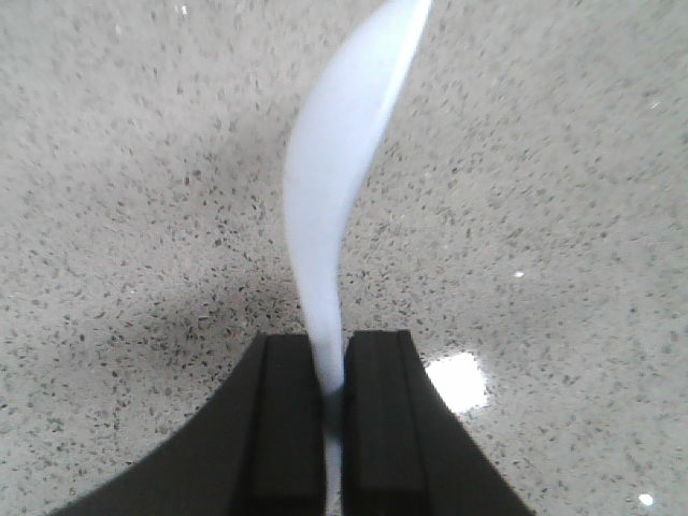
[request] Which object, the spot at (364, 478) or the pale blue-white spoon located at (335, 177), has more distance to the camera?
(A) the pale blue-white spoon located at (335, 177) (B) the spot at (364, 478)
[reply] (A) the pale blue-white spoon located at (335, 177)
